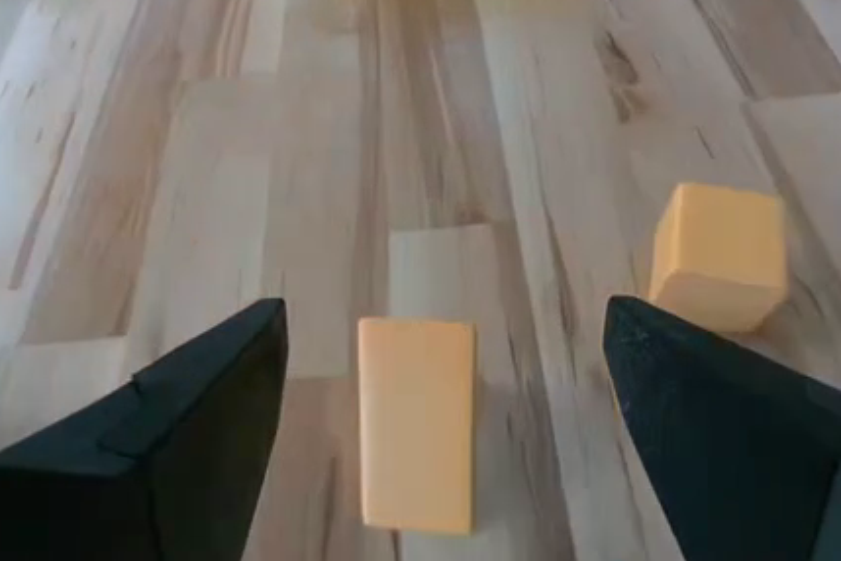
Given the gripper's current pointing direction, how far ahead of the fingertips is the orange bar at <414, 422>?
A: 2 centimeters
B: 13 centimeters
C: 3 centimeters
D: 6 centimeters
C
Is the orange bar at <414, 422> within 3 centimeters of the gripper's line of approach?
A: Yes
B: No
B
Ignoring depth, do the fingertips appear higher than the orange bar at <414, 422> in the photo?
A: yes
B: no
A
